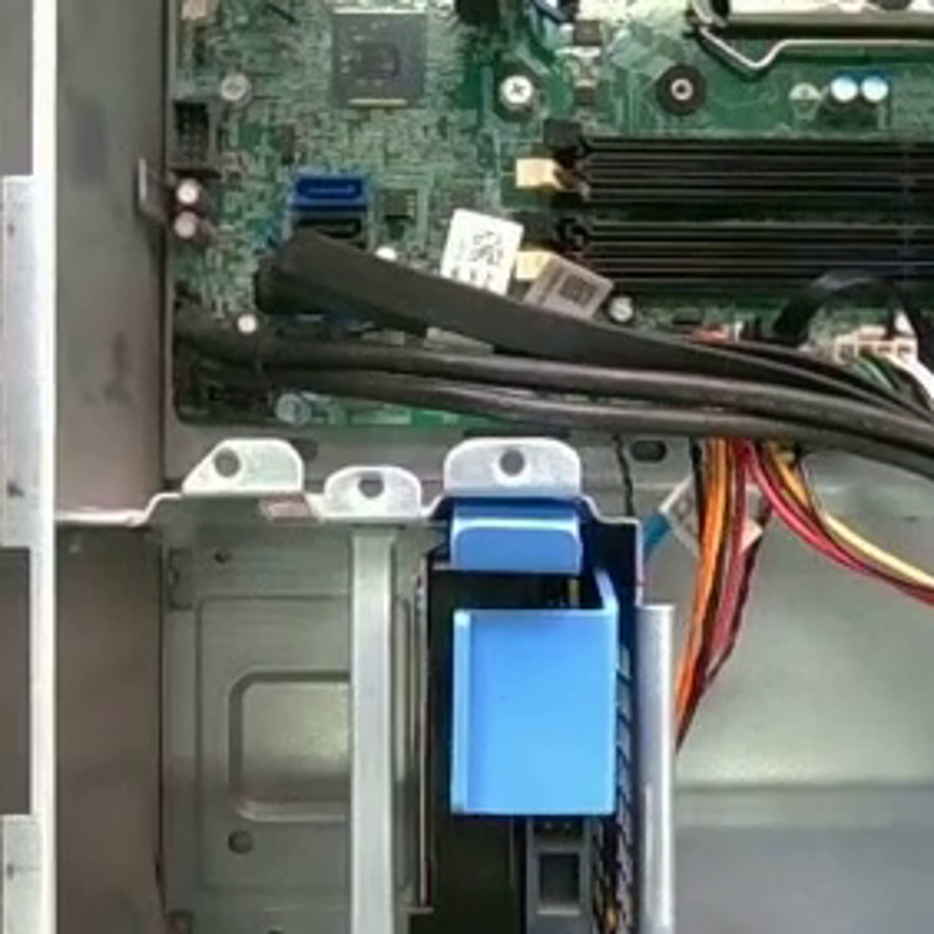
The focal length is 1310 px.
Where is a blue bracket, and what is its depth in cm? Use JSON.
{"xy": [538, 670], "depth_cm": 16.7}
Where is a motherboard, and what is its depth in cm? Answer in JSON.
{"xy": [597, 8], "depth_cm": 31.1}
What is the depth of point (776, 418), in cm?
24.7
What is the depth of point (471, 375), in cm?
24.0
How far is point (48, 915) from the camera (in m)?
0.157
